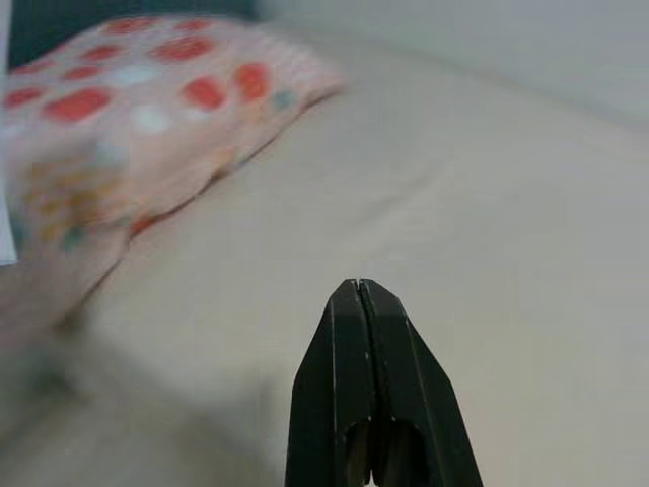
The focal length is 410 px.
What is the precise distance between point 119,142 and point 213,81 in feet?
0.549

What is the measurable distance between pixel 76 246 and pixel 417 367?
44.9 centimetres

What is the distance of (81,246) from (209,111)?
0.231 metres

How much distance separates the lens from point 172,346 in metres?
0.422

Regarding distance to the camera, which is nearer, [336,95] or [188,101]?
[188,101]

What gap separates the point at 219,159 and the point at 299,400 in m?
0.528

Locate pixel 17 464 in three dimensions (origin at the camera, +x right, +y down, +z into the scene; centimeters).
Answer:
(-51.6, 37.9, 71.2)

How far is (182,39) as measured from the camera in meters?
0.606

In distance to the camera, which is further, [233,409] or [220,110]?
[220,110]

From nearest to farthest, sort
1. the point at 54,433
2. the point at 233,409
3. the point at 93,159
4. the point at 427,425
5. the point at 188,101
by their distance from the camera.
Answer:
1. the point at 427,425
2. the point at 233,409
3. the point at 93,159
4. the point at 188,101
5. the point at 54,433

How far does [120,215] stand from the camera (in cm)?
46.0

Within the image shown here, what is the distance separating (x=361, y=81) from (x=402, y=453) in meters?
0.816

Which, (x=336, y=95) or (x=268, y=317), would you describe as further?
(x=336, y=95)

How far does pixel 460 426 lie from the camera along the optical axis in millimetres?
66

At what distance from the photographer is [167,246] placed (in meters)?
0.473

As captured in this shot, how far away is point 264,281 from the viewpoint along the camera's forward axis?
1.442ft

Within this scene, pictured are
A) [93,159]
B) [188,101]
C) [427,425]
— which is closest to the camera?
[427,425]

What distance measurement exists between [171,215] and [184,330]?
15.9cm

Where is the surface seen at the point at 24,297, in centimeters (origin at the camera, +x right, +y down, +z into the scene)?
(-30.4, 5.9, 42.5)

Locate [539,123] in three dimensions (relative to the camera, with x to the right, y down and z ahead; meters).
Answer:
(0.402, -0.216, 0.771)

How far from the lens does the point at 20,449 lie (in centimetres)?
71.1

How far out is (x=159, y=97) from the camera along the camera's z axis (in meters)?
0.512

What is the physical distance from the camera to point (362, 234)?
497 millimetres
